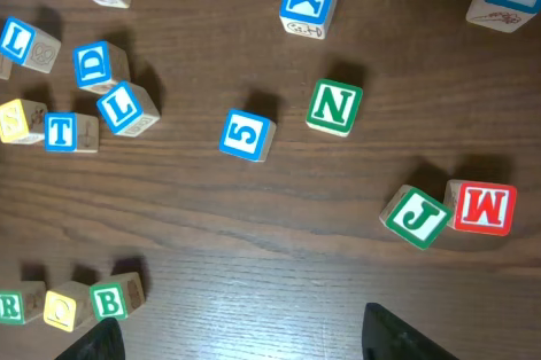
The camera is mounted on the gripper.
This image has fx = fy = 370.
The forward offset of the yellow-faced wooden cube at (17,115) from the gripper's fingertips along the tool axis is 23.6 centimetres.
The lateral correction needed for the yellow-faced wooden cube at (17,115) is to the left.
